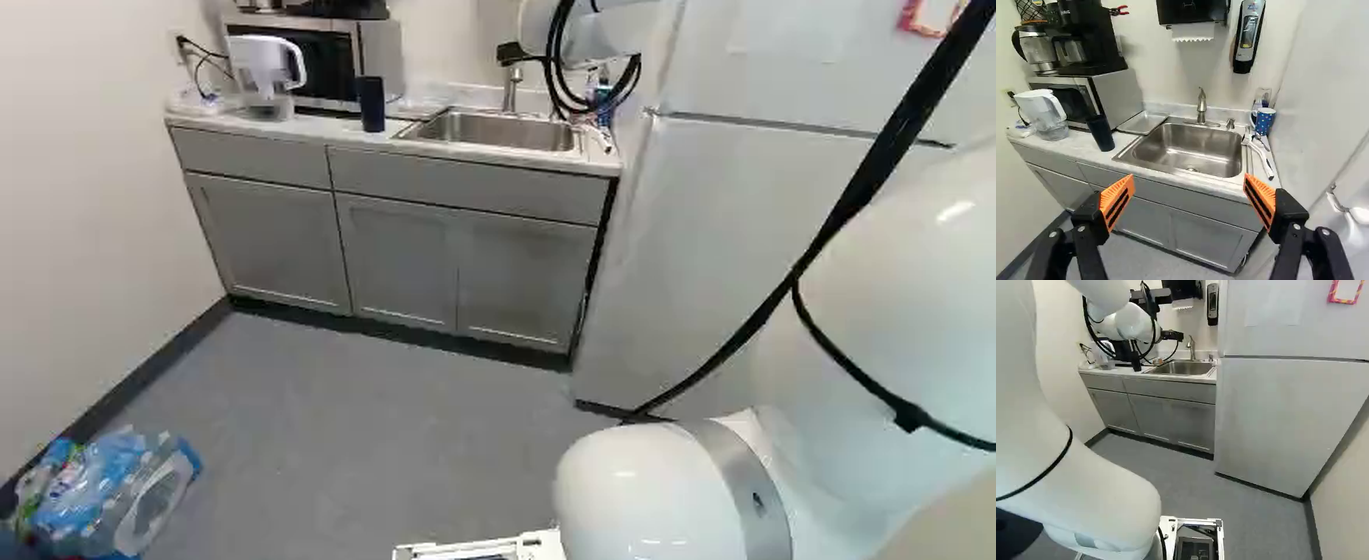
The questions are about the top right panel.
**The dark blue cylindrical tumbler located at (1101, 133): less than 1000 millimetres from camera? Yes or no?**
Yes.

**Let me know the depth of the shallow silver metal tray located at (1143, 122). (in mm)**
I'd say 982 millimetres.

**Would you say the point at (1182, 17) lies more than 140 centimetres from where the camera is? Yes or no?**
No.

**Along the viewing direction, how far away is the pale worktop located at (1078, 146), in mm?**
Approximately 765 millimetres.

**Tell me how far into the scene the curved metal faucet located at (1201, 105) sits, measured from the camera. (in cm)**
The depth is 88.1 centimetres.

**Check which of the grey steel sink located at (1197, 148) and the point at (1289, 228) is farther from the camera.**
The grey steel sink located at (1197, 148) is further.

